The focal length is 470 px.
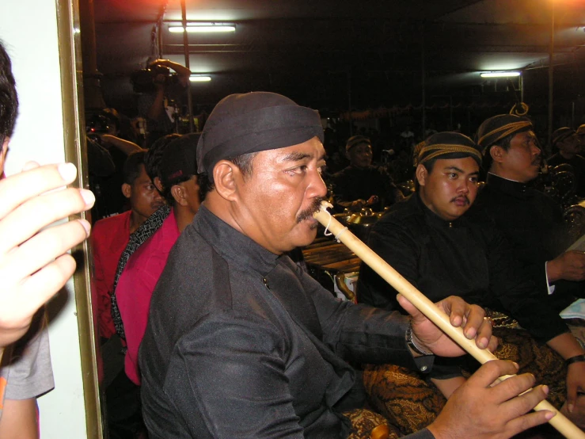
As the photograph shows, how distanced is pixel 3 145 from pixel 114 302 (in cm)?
193

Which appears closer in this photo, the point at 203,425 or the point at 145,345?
the point at 203,425

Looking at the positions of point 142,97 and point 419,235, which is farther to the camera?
point 142,97

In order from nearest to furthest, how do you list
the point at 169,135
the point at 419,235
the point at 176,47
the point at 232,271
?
the point at 232,271
the point at 419,235
the point at 169,135
the point at 176,47

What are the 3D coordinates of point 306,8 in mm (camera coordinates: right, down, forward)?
(227, -3358, 7469)

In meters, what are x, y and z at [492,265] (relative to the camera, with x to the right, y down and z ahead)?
(1.17, 0.27, 2.73)

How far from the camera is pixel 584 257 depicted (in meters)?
2.86

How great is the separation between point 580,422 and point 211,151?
2290 mm

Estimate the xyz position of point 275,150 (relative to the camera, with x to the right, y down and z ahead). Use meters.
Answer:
(-0.05, -0.21, 1.45)

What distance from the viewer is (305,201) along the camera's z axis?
149 centimetres

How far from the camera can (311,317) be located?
5.55ft

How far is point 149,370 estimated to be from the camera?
4.60 ft

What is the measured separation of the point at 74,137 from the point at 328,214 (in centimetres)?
78

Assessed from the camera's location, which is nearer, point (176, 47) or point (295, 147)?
point (295, 147)

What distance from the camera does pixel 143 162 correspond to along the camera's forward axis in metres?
3.39

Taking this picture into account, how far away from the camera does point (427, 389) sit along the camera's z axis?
2270 millimetres

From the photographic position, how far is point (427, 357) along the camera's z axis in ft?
5.59

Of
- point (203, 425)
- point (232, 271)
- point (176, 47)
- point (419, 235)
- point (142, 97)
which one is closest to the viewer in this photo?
point (203, 425)

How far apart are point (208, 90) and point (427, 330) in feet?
39.3

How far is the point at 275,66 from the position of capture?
36.0 ft

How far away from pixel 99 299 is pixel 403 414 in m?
2.06

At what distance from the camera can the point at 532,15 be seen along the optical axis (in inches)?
343

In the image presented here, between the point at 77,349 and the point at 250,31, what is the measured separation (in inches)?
322
